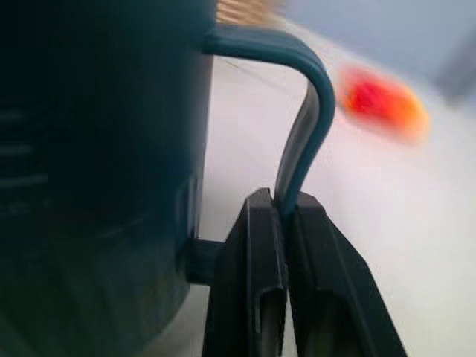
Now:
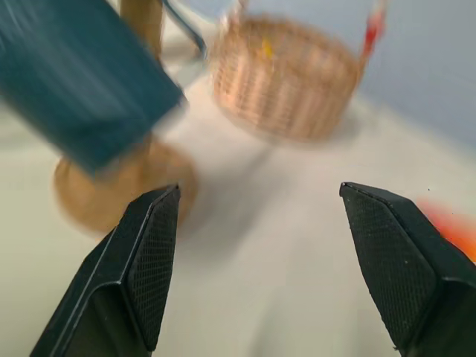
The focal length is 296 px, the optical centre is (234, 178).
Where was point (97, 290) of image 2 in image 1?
on the gripper
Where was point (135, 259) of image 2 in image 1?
on the gripper
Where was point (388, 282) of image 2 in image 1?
on the gripper
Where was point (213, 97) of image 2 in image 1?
out of view
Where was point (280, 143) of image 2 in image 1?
hidden
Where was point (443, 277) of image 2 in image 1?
on the gripper
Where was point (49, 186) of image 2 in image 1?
out of view
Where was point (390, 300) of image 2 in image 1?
on the gripper
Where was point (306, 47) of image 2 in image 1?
out of view
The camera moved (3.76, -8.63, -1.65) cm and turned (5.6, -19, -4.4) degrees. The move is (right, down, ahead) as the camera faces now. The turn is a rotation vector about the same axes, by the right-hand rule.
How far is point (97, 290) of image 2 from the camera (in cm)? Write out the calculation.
Same point in image 1: it moves with the camera, so can't triangulate
Estimated depth ≈ 5.5 cm
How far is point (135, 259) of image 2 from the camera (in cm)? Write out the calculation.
Same point in image 1: it moves with the camera, so can't triangulate
Estimated depth ≈ 6.2 cm
